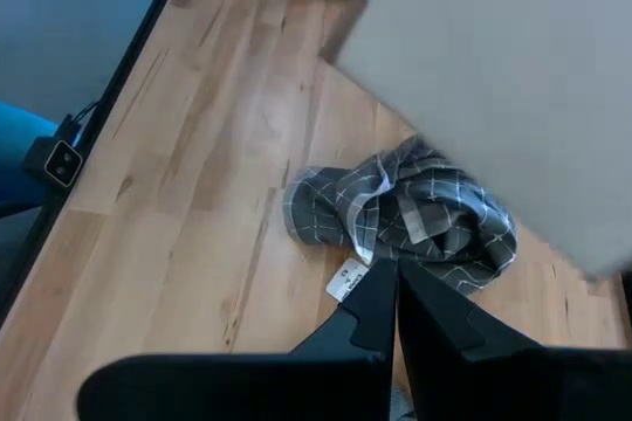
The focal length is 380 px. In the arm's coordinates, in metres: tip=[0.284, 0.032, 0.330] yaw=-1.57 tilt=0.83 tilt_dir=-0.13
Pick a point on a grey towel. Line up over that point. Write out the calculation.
Grey towel: at (410, 222)
Where the gripper would land: (327, 365)
Error right in the picture ≈ 0.086 m
Error up in the picture ≈ 0.153 m
Picture right, in the arm's axes = (cos(yaw), sin(yaw)) = (cos(-1.57), sin(-1.57)) = (0.001, -1.000)
Picture up, in the arm's axes = (-sin(yaw), cos(yaw)) = (1.000, 0.001)
Move = error right × picture right + error up × picture up = 0.086 × (0.001, -1.000) + 0.153 × (1.000, 0.001) = (0.153, -0.086) m
Goal = tip + move = (0.284, 0.032) + (0.153, -0.086) = (0.437, -0.054) m
Length of the move = √(0.153² + (-0.086)²) = 0.176 m
Lined up before the move (within 0.02 m)? 0.176 ≥ 0.02, so no
